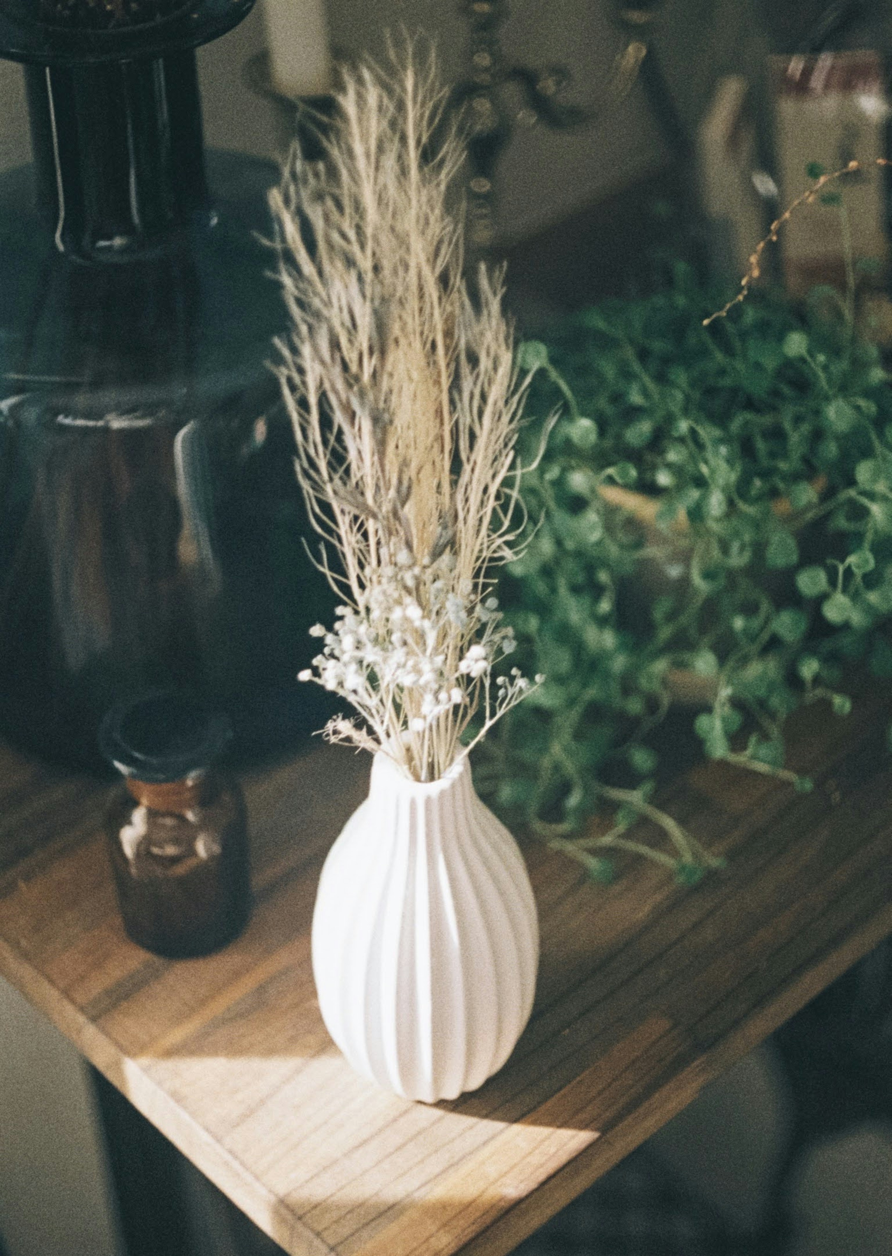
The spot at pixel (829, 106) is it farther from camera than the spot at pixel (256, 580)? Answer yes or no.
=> yes
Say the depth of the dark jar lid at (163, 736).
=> 87.0 centimeters
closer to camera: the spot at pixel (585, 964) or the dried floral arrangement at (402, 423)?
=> the dried floral arrangement at (402, 423)
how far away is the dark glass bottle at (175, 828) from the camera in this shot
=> 88.6 centimeters
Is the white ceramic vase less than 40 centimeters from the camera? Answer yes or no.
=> no
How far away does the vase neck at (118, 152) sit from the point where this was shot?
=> 84.9 centimeters
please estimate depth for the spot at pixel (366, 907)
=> 79.4 centimeters
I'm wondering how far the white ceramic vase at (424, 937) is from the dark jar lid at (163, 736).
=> 15.2 centimeters
